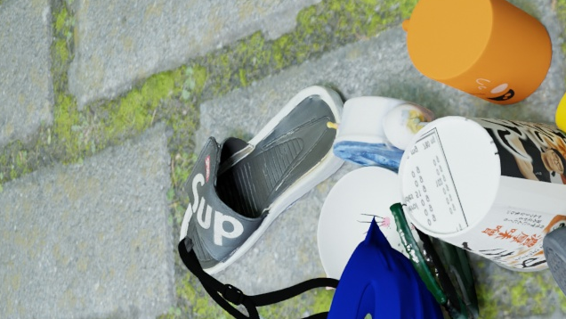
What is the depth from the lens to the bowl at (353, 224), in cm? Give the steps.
Edges: (340, 178), (339, 278)
Actual span parallel to the image plane: about 8.8 cm
Span in the image = sqrt((340 - 339)^2 + (278 - 178)^2) = 100 px
Focal length: about 820 px
Distance = focal length * actual span / span in the image = 820 * 8.8 / 100 = 72.2 cm
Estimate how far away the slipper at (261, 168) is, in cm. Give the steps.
Edges: (179, 237), (338, 94)
Actual span parallel to the image plane: about 21.8 cm
Span in the image = sqrt((338 - 179)^2 + (237 - 94)^2) = 214 px
Distance = focal length * actual span / span in the image = 820 * 21.8 / 214 = 83.5 cm
